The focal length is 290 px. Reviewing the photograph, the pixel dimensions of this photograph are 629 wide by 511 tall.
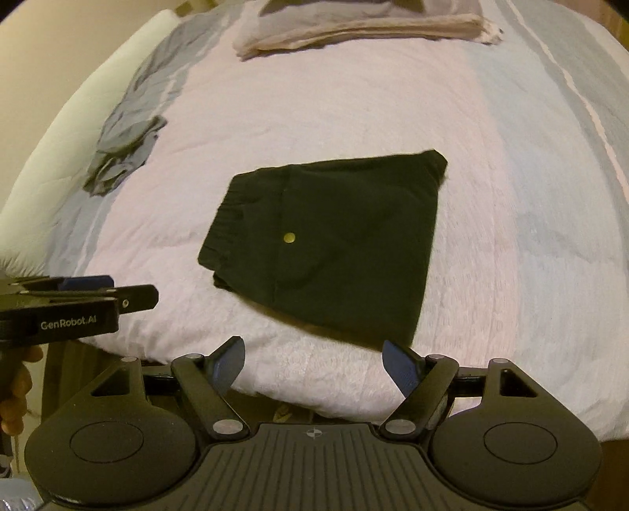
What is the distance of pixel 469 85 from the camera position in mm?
408

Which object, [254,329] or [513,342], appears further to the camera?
[254,329]

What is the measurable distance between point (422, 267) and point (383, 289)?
5.0 cm

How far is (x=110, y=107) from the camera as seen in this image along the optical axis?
2.599 ft

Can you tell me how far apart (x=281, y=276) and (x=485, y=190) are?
29.2 cm

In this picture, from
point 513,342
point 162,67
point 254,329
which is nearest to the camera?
point 513,342

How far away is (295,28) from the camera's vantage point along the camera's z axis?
1.815 feet

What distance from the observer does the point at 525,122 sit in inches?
13.90

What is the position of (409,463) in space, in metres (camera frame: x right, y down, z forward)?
(0.018, 0.037, 0.047)

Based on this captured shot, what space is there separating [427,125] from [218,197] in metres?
0.354

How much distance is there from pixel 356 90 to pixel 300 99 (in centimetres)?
11.0

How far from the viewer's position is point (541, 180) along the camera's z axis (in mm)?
315

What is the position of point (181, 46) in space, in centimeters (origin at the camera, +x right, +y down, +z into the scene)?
(-59.9, -100.1, 89.9)

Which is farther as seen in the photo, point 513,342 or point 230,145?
point 230,145

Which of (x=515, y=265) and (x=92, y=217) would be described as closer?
(x=515, y=265)

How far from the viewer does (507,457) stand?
0.140 feet

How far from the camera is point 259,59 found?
0.618 meters

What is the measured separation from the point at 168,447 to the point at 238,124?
583 millimetres

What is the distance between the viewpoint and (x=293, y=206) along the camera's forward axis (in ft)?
1.255

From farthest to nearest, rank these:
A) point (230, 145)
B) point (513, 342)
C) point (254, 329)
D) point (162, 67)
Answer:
1. point (162, 67)
2. point (230, 145)
3. point (254, 329)
4. point (513, 342)

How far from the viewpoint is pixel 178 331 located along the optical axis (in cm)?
37.7

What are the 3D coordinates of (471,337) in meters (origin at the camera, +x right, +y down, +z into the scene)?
(0.166, 0.069, 0.280)

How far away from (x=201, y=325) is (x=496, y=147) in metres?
0.499
